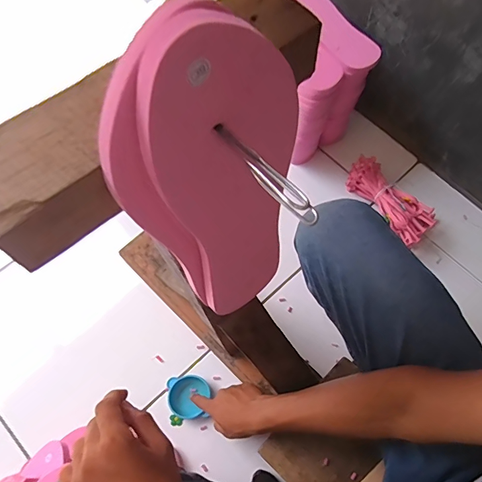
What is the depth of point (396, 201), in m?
0.790
